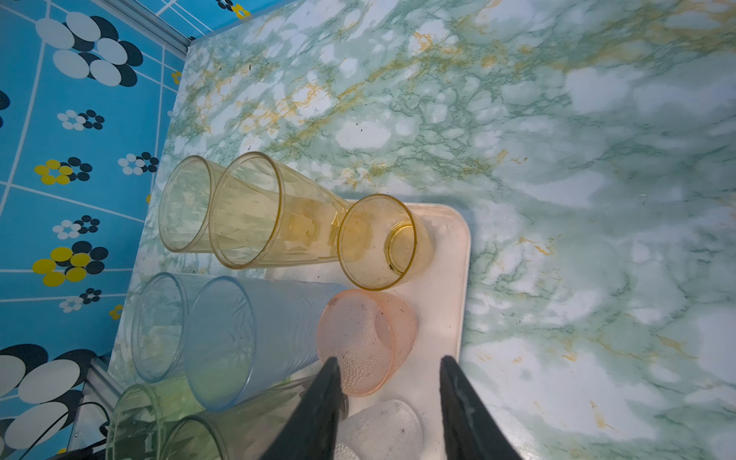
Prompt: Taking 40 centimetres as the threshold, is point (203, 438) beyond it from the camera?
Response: Nope.

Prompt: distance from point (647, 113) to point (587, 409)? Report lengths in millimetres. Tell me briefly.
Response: Between point (647, 113) and point (587, 409), the distance is 224 millimetres.

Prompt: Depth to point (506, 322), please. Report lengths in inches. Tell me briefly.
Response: Seen from the camera, point (506, 322) lies at a depth of 8.9 inches.

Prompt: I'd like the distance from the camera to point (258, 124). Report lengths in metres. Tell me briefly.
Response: The z-distance from the camera to point (258, 124) is 0.442 metres.

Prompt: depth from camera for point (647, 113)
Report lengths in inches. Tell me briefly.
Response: Relative to the camera, point (647, 113) sits at a depth of 8.1 inches.

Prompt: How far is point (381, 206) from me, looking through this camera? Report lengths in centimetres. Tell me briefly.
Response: Relative to the camera, point (381, 206) sits at a depth of 23.2 centimetres.

